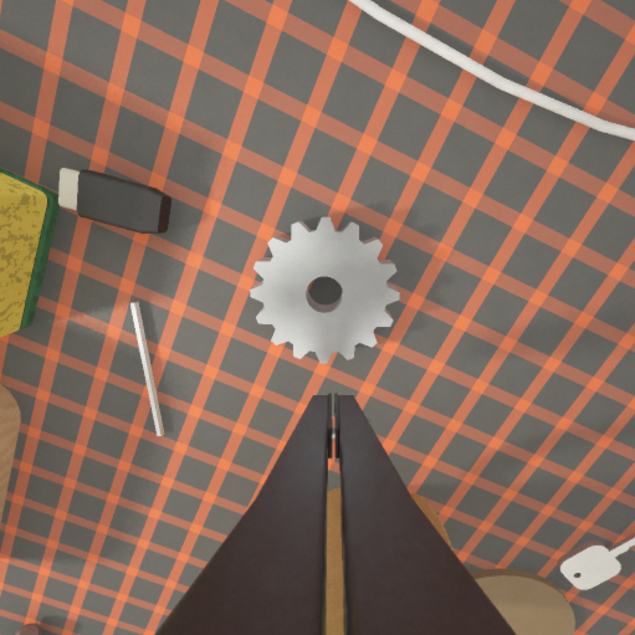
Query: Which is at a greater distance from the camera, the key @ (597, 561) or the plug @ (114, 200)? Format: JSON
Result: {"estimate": "key"}
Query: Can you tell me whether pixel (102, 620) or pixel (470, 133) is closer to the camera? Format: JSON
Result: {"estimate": "pixel (470, 133)"}
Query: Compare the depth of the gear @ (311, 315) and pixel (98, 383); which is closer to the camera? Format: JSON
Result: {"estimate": "gear @ (311, 315)"}
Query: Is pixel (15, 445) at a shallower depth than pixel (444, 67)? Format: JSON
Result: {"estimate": false}
